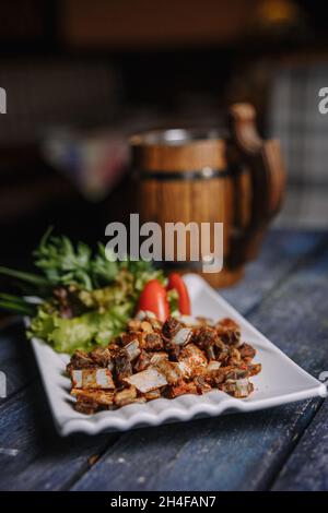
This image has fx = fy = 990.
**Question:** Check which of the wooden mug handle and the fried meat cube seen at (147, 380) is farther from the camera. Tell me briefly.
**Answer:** I think the wooden mug handle.

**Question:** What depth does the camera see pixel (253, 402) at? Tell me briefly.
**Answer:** Looks like 690 millimetres.

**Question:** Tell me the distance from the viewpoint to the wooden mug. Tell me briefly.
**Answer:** I'd estimate 978 millimetres.

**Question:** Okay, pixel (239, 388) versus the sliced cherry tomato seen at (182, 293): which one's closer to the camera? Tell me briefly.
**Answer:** Pixel (239, 388), by the look of it.

